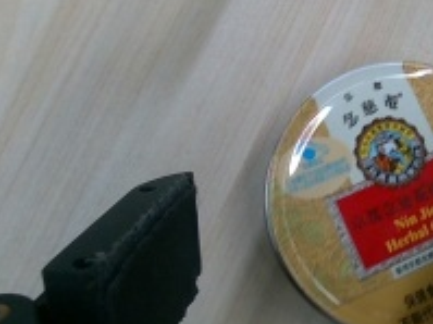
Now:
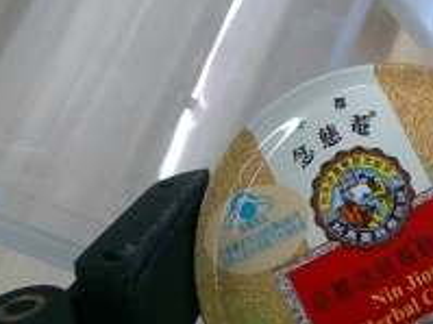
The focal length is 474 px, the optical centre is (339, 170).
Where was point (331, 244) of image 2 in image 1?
moved
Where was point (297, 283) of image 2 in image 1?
moved
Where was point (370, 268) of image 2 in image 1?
moved
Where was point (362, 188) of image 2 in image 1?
moved
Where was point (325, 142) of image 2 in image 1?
moved
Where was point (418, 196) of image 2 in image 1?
moved
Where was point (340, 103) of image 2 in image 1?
moved
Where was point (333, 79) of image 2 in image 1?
moved
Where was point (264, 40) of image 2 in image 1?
out of view
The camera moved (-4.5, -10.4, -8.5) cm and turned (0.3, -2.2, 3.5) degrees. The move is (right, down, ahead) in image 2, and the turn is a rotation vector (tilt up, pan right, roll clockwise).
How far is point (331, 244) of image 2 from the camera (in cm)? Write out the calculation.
Same point in image 1: it moved, so can't triangulate
Depth by eye ≈ 8.1 cm
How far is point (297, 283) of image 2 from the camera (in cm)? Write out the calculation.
Same point in image 1: it moved, so can't triangulate
Depth by eye ≈ 8.0 cm
